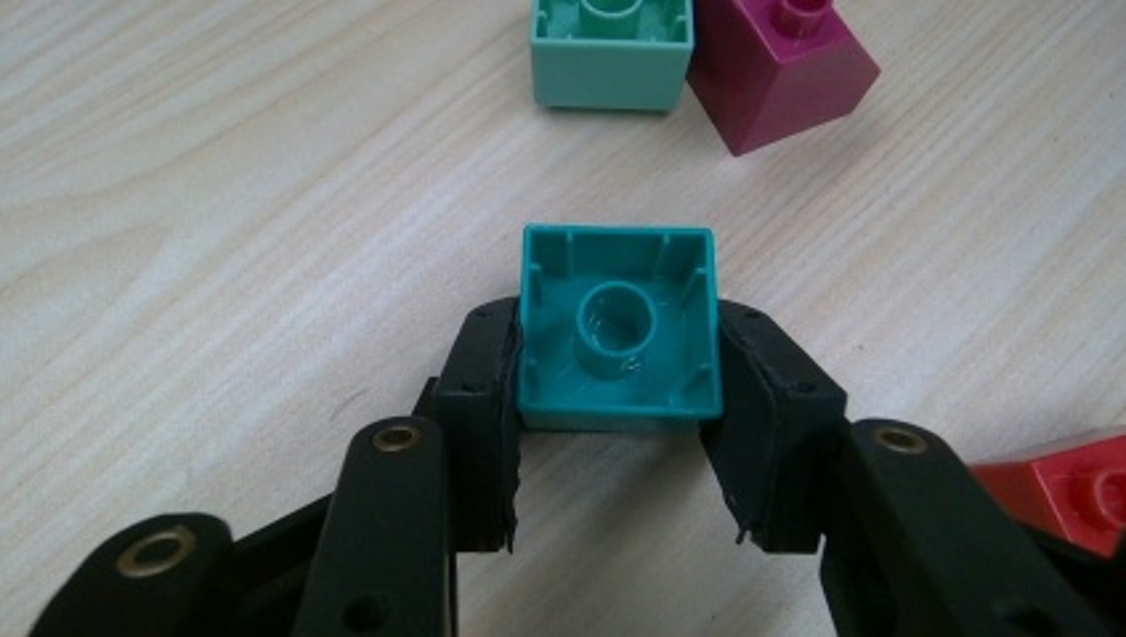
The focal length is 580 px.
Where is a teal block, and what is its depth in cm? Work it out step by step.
Pixel: (612, 46)
Endpoints: (532, 55), (689, 55)
Size in pixels = 689 - 532 = 157 px
Actual size ≈ 3.1 cm
Depth = focal length * actual size / size in pixels = 580 * 3.1 / 157 = 11.5 cm
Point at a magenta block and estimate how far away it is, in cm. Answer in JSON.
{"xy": [784, 72], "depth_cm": 10.5}
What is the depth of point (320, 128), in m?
0.133
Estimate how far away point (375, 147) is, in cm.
13.1
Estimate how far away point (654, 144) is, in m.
0.131
